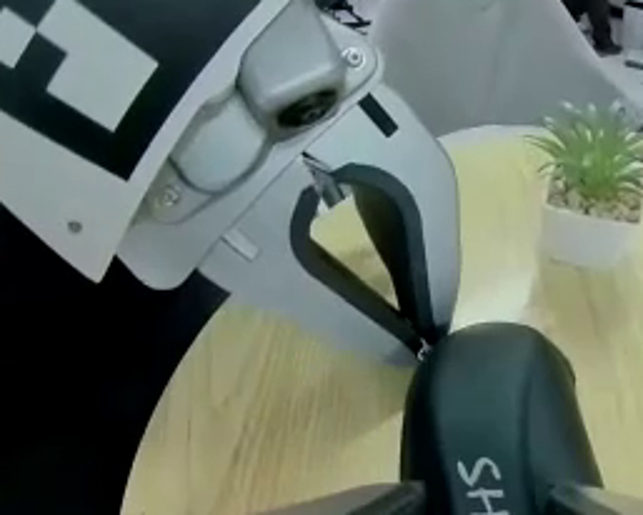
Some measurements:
In this image, the depth of point (411, 131) is roughly 127 millimetres.
Looking through the camera, point (396, 438) is about 156 millimetres away.
The estimated depth of point (464, 461) from the camera is 99 millimetres.
Point (163, 221) is at a depth of 120 millimetres.
In this image, the depth of point (171, 388) is roughly 230 millimetres.
The actual distance between point (171, 388) and point (396, 438) is close to 142 millimetres.
Measured from the camera, point (601, 301) is 159 millimetres away.
